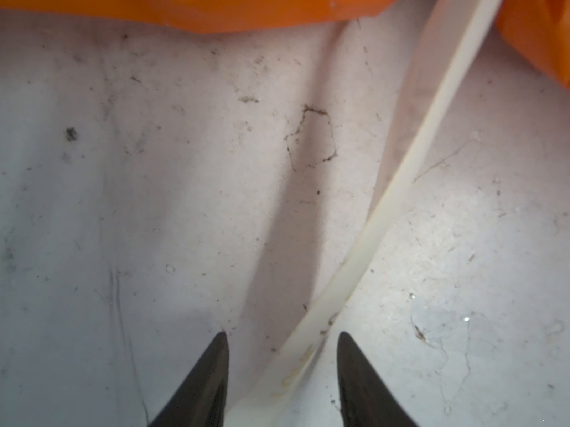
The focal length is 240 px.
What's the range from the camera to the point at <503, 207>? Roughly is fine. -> That's 9 cm.
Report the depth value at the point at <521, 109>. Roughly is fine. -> Depth: 9 cm.
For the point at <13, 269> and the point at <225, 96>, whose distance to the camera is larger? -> That would be the point at <13, 269>.
